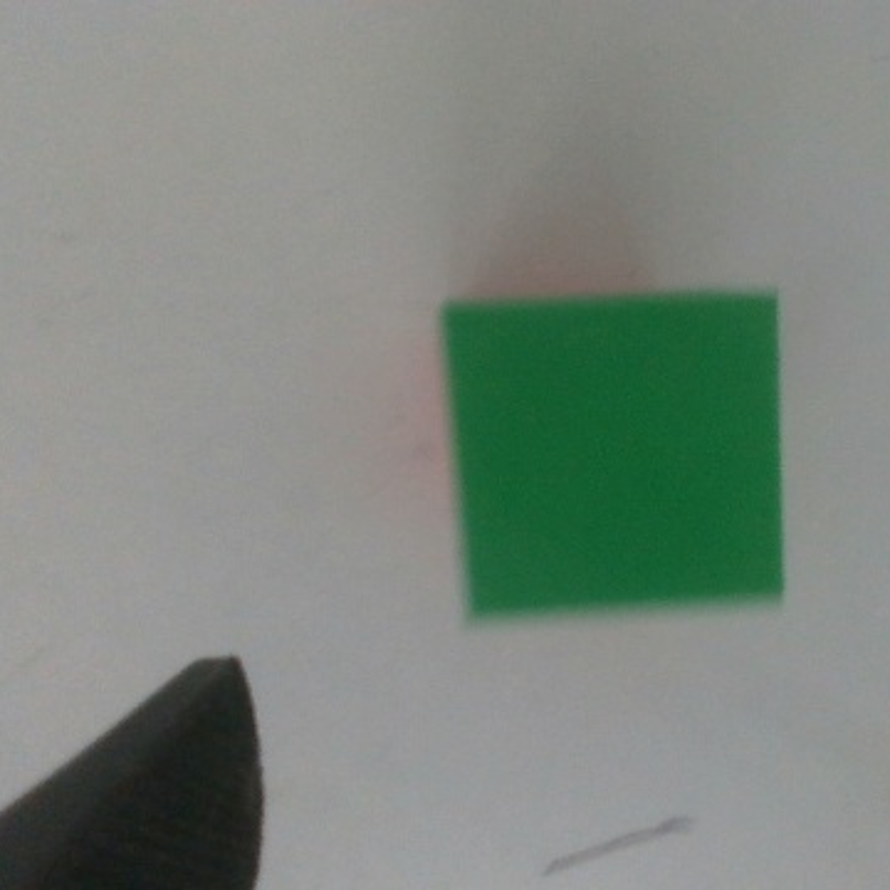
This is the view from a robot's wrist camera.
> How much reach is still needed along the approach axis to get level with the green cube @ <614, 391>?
0.051m from the fingertips.
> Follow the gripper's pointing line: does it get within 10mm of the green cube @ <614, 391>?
No
